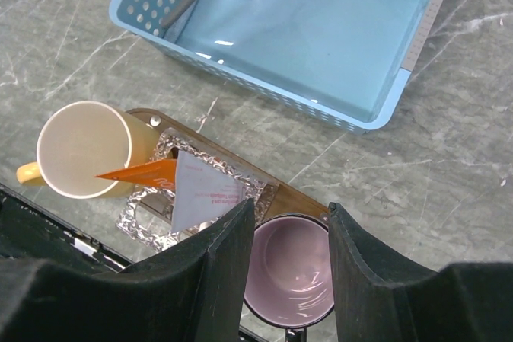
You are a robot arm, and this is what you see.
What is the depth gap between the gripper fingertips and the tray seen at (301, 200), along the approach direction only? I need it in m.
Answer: 0.117 metres
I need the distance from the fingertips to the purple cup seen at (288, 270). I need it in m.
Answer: 0.210 metres
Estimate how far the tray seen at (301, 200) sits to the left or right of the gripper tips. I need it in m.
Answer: 0.004 metres right
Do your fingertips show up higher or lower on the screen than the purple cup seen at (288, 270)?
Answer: higher
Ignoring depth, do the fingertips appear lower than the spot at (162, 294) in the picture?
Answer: no
